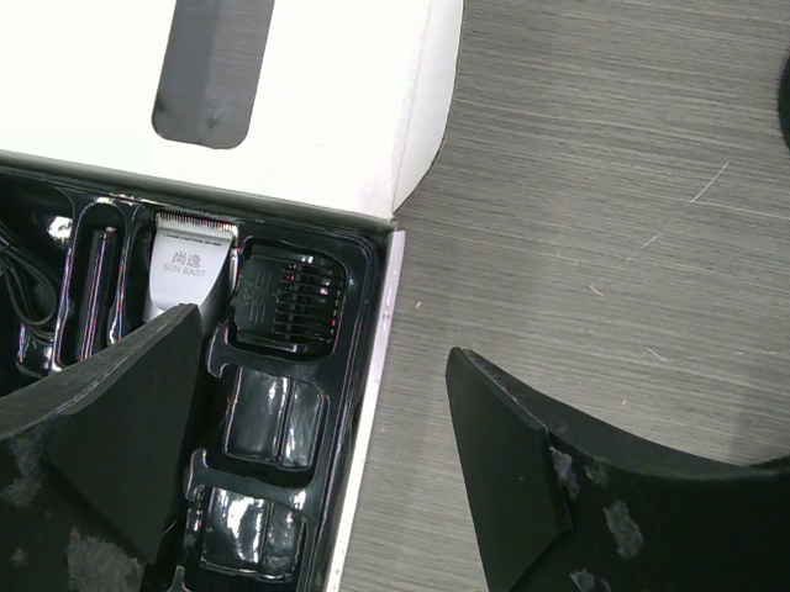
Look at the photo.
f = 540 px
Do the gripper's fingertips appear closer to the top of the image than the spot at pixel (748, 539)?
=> yes
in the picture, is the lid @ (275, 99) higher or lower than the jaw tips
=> higher
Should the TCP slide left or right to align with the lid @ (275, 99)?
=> left
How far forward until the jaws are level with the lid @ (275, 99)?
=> 13.7cm
